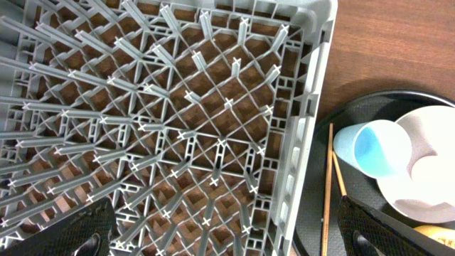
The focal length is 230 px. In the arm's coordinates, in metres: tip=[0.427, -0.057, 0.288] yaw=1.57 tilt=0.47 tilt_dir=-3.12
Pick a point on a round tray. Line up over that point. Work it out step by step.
Round tray: at (384, 105)
Where the gripper would land: (230, 151)
Gap right in the picture ~ 0.258 m
Gap up in the picture ~ 0.079 m
Picture right, in the arm's axes = (cos(yaw), sin(yaw)) = (cos(1.57), sin(1.57)) = (0.001, 1.000)
Picture up, in the arm's axes = (-sin(yaw), cos(yaw)) = (-1.000, 0.001)
Move = gap right * picture right + gap up * picture up = 0.258 * (0.001, 1.000) + 0.079 * (-1.000, 0.001) = (-0.079, 0.258) m
Target = tip + move = (0.427, -0.057) + (-0.079, 0.258) = (0.348, 0.201) m
Distance to move = sqrt((-0.079)**2 + 0.258**2) = 0.270 m
Lined up already (within 0.02 m)? 0.270 >= 0.02, so no
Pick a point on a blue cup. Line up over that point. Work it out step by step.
Blue cup: at (372, 144)
Where the gripper would land: (230, 151)
Gap right in the picture ~ 0.219 m
Gap up in the picture ~ 0.015 m
Picture right, in the arm's axes = (cos(yaw), sin(yaw)) = (cos(1.57), sin(1.57)) = (0.001, 1.000)
Picture up, in the arm's axes = (-sin(yaw), cos(yaw)) = (-1.000, 0.001)
Move = gap right * picture right + gap up * picture up = 0.219 * (0.001, 1.000) + 0.015 * (-1.000, 0.001) = (-0.015, 0.219) m
Target = tip + move = (0.427, -0.057) + (-0.015, 0.219) = (0.412, 0.162) m
Distance to move = sqrt((-0.015)**2 + 0.219**2) = 0.220 m
Lined up already (within 0.02 m)? 0.220 >= 0.02, so no
